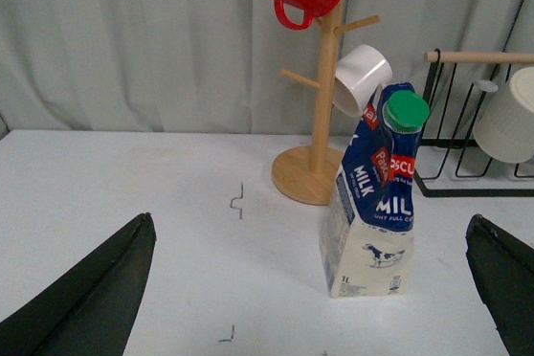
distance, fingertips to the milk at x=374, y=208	22.5 centimetres
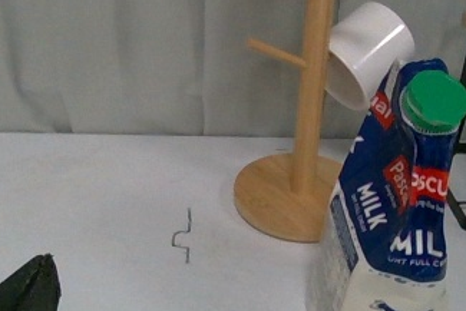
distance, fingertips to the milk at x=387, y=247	22.5 centimetres
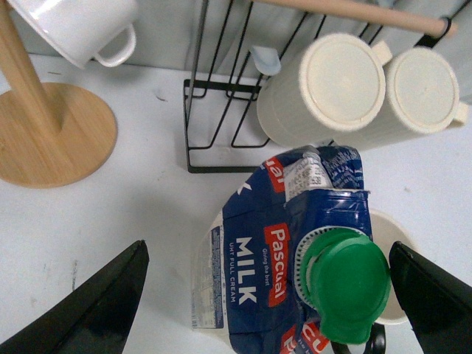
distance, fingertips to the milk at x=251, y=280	4.3 centimetres
